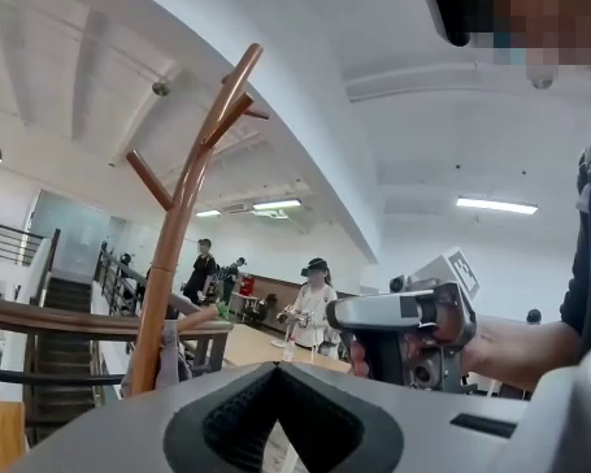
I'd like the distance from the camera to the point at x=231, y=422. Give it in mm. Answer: Approximately 54 mm
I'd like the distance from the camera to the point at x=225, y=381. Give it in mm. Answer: Approximately 69 mm
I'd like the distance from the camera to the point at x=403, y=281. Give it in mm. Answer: Approximately 234 mm
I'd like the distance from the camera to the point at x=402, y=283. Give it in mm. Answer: Approximately 231 mm
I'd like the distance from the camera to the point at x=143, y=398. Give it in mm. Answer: Approximately 47 mm
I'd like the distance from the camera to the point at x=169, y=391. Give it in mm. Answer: Approximately 55 mm
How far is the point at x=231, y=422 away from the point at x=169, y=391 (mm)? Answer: Approximately 29 mm
